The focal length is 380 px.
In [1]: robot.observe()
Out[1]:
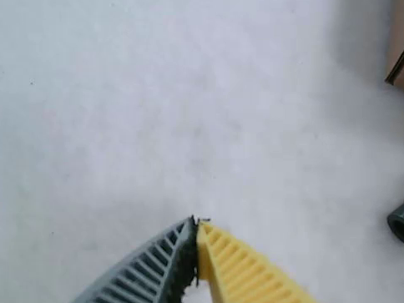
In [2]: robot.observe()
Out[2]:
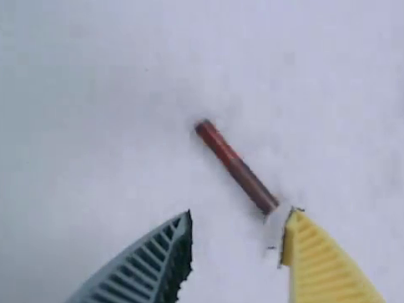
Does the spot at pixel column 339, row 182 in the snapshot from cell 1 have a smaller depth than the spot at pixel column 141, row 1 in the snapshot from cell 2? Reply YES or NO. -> YES.
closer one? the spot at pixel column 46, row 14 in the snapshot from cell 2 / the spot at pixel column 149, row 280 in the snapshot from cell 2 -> The spot at pixel column 149, row 280 in the snapshot from cell 2.
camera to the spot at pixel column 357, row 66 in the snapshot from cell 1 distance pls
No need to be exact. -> 8 inches.
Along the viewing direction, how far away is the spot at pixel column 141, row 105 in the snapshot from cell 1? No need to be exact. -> 8 inches.
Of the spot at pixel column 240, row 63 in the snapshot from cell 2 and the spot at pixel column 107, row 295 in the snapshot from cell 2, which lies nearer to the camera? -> The spot at pixel column 107, row 295 in the snapshot from cell 2.
